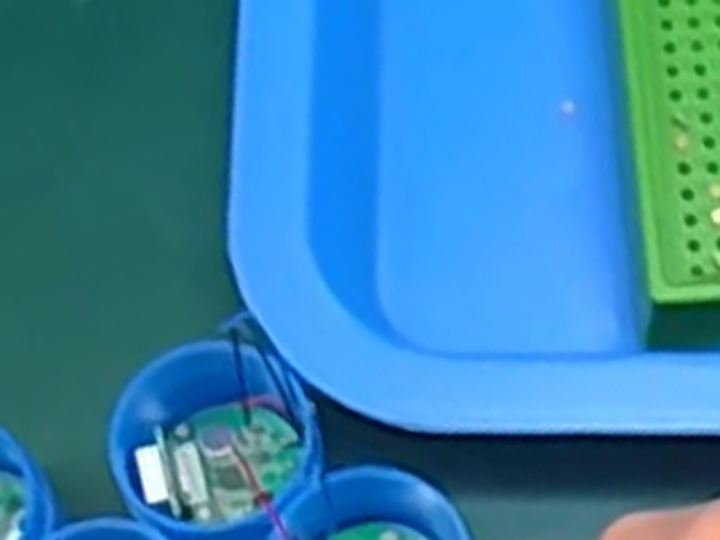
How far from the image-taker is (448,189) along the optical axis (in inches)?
11.32

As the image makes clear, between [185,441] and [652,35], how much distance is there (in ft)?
0.336

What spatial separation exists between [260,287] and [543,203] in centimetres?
6.0

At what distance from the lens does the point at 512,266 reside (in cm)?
28.0

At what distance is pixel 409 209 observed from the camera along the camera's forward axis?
0.285 meters

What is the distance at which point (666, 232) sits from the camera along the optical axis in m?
0.266

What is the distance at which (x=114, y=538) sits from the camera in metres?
0.242

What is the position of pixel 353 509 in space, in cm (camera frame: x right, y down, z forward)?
(-0.1, 3.4, 24.0)

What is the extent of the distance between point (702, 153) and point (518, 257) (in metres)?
0.035

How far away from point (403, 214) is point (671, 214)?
46 mm

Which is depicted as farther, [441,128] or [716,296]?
[441,128]

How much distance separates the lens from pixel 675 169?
269 millimetres

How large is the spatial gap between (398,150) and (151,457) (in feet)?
0.238

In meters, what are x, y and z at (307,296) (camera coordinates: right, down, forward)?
(-0.008, 0.004, 0.251)

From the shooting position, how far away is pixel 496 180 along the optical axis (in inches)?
11.37

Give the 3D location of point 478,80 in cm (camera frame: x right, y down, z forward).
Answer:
(2.1, -3.4, 29.8)

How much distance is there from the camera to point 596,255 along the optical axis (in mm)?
281

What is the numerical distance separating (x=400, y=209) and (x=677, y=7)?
2.28 inches

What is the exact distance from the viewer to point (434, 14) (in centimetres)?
30.5
